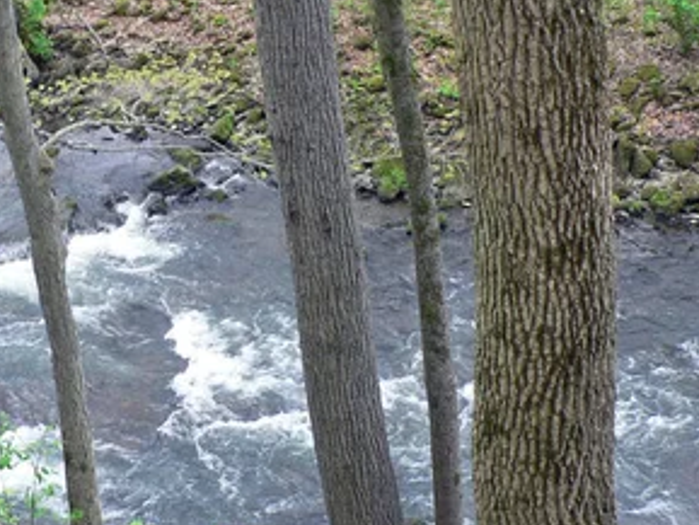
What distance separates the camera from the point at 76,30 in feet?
60.5

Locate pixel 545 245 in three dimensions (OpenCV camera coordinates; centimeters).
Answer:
(55, -5, 333)

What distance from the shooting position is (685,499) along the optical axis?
9.90 m

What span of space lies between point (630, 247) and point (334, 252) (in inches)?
329

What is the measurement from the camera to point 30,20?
17.7 m

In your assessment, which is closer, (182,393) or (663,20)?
(182,393)

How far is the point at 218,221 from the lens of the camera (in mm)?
14593

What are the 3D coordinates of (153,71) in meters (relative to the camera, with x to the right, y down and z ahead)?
(-2.94, -2.87, 17.14)

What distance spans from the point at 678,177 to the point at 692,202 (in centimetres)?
45

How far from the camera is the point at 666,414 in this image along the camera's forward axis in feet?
35.9

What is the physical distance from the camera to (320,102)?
18.7ft

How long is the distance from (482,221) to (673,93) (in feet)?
43.2

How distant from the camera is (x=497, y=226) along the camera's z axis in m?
3.38

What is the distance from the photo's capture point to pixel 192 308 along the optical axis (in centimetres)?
1293

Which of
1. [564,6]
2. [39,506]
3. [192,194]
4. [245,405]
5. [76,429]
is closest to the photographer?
[564,6]

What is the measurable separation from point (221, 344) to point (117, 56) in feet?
23.7

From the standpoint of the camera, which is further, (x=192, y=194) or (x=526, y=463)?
(x=192, y=194)

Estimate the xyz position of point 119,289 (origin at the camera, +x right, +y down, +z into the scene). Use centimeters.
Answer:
(-266, 31, 1326)

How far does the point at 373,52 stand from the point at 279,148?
11.8m

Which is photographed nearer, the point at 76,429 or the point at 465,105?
the point at 465,105

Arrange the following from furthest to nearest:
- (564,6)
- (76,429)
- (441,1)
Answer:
1. (441,1)
2. (76,429)
3. (564,6)

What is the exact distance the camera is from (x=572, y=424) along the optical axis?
3536 millimetres

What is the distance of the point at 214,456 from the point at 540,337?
7571 millimetres
